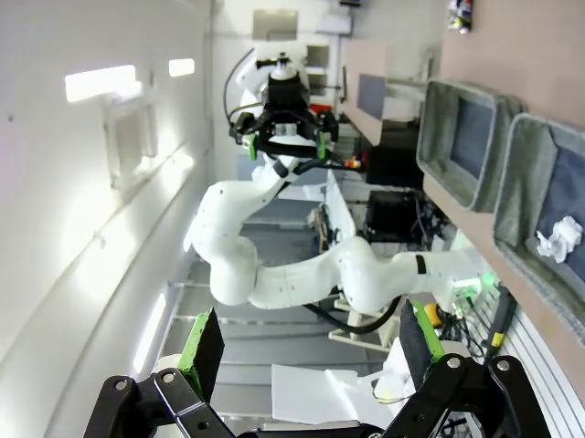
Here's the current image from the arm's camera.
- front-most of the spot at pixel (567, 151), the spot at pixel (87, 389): The spot at pixel (567, 151).
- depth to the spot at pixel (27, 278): 1.45m.
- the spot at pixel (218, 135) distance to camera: 6.12m.
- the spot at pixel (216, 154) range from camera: 6.26m.
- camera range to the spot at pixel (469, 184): 0.66m.
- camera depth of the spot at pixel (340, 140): 2.17m.
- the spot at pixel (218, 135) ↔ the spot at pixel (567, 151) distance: 6.26m.
